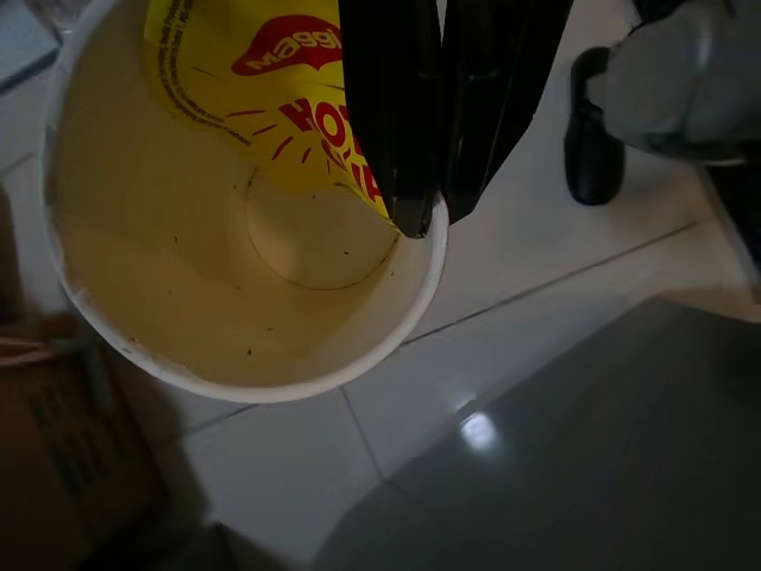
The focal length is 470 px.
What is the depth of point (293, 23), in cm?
9.4
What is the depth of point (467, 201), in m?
0.09
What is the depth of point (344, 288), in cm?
16.8
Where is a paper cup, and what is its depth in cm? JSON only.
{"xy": [186, 258], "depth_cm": 14.4}
